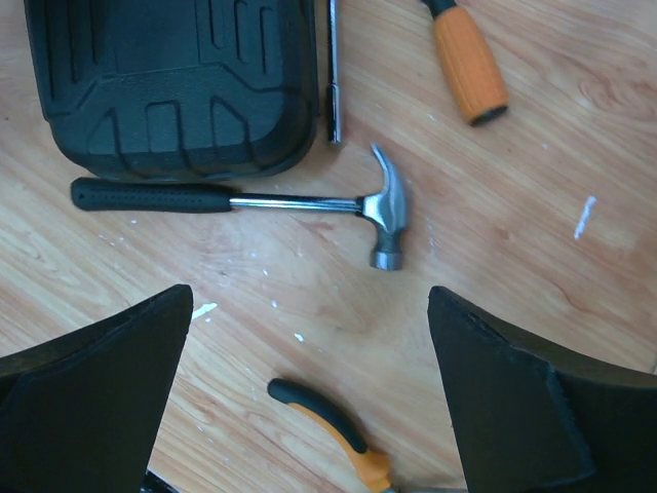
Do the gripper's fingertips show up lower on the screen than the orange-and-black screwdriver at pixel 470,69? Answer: yes
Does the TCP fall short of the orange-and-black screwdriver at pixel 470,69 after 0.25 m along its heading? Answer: no
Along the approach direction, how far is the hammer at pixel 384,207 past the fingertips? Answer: 8.7 cm
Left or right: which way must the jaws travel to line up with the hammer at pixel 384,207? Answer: right
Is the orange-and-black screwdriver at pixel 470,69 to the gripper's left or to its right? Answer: right
